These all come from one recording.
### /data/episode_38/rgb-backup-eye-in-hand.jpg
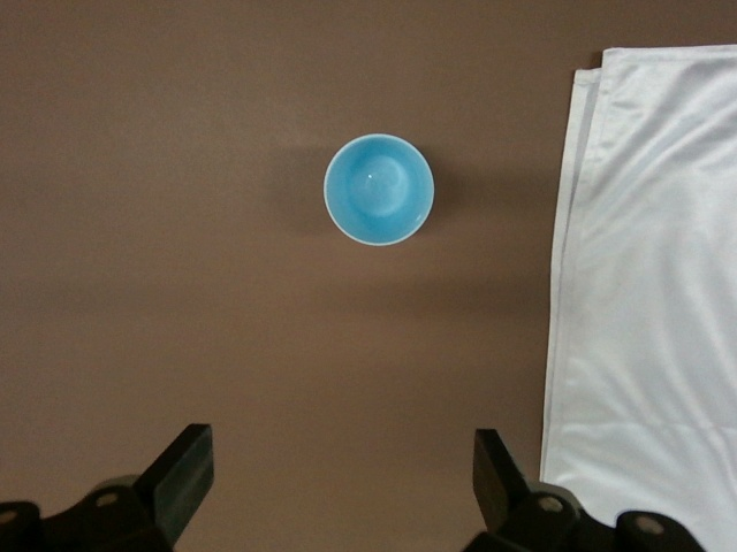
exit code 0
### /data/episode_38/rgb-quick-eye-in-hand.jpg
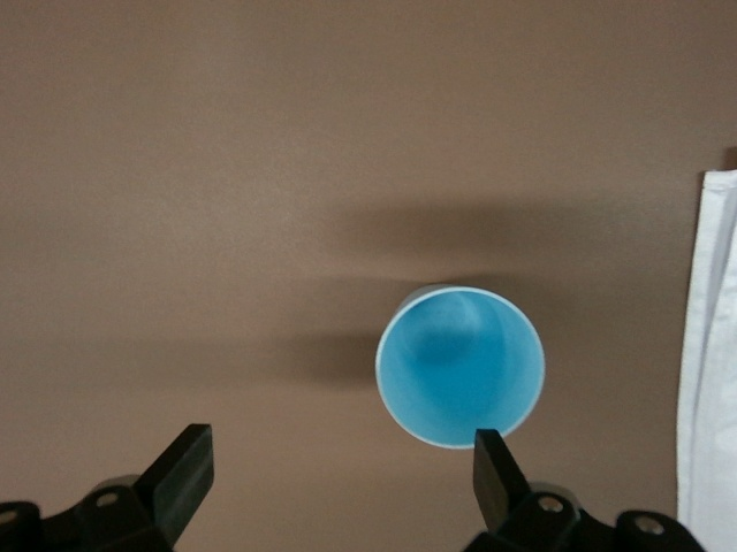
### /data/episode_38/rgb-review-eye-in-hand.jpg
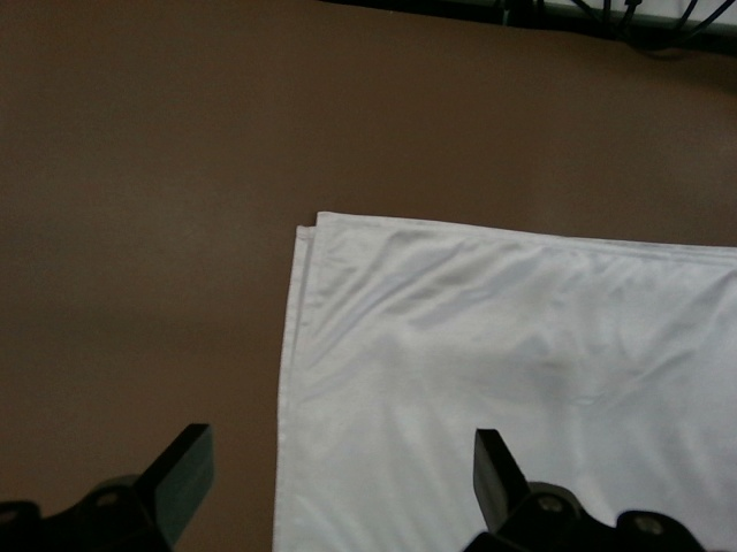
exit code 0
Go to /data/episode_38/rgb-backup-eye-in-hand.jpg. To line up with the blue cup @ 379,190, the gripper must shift right.
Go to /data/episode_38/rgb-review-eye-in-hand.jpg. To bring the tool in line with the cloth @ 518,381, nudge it right.
